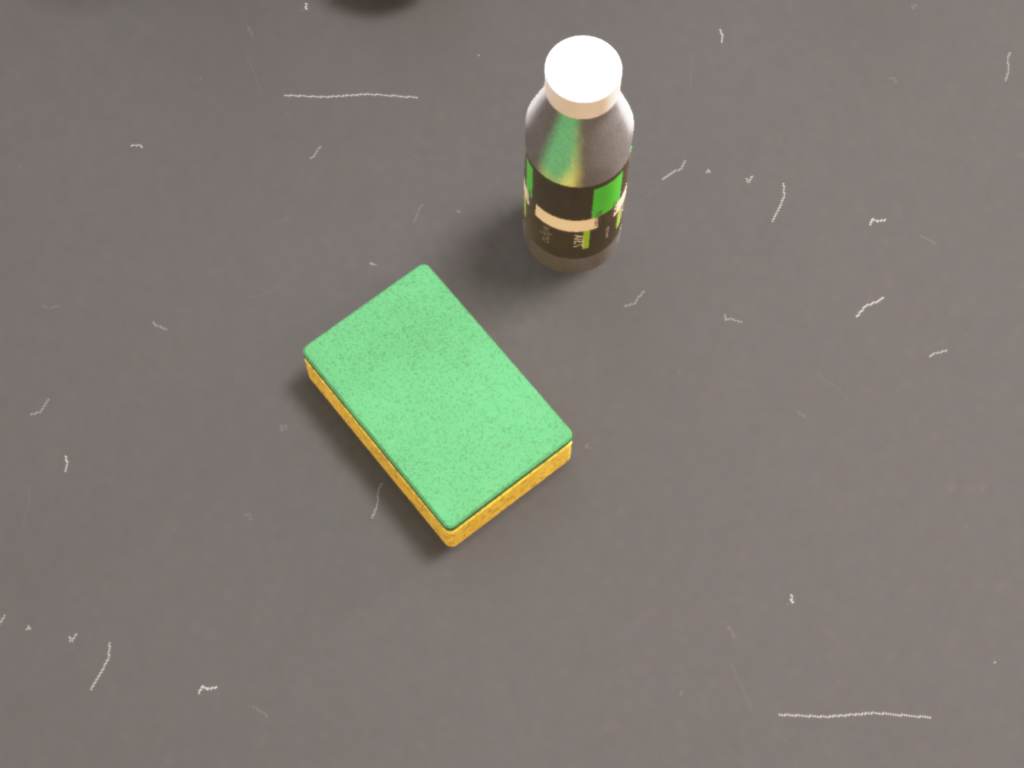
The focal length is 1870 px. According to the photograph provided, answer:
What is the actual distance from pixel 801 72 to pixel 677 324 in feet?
0.479

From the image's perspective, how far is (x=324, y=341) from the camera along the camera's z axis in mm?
809

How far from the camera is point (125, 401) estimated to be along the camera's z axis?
32.63 inches

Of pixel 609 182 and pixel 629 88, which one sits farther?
pixel 629 88

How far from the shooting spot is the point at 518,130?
881 millimetres

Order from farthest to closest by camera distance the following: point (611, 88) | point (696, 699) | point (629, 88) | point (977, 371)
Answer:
point (629, 88)
point (977, 371)
point (696, 699)
point (611, 88)

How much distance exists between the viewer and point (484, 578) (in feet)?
2.621

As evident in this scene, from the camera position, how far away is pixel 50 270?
853 millimetres

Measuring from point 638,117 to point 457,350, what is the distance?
15.9 centimetres

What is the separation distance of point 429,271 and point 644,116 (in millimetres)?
140

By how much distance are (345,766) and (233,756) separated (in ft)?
0.152

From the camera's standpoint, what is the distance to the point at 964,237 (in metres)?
0.861

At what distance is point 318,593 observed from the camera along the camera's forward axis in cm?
79.6

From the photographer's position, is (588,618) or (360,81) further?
(360,81)

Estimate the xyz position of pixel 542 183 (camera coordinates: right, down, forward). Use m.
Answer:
(0.013, -0.084, 0.785)

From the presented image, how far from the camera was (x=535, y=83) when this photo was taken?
35.06 inches

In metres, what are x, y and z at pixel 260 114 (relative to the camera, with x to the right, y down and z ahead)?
(-0.119, -0.127, 0.884)

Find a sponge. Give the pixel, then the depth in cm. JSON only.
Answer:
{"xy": [438, 404], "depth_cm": 79.8}
